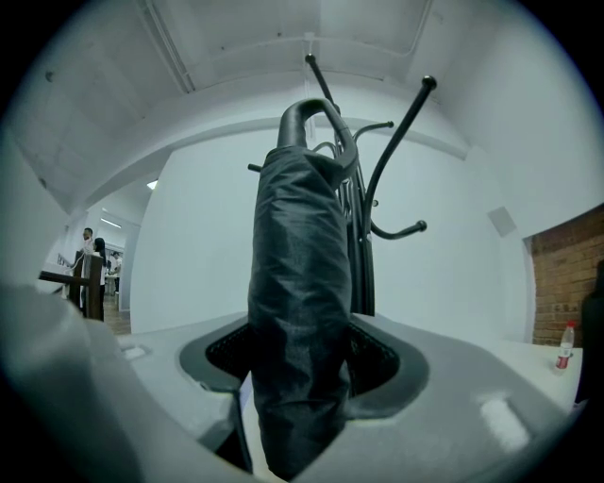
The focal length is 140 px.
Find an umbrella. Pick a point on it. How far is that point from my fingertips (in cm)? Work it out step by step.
Where the fingertips would meet: at (294, 307), depth ≈ 10.7 cm
Umbrella: at (299, 283), depth ≈ 7.5 cm
Ahead = object depth - fingertip depth = 7.5 - 10.7 = -3.2 cm
Right of the fingertips ≈ 0.5 cm
Down from the fingertips ≈ -3.0 cm
Straight-line distance = √(ahead² + right² + down²) = √((-3.2)² + 0.5² + (-3.0)²) = 4.4 cm
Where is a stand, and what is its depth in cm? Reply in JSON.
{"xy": [363, 254], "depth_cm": 18.2}
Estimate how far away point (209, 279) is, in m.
0.51
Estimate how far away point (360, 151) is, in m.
0.70
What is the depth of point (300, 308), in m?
0.07
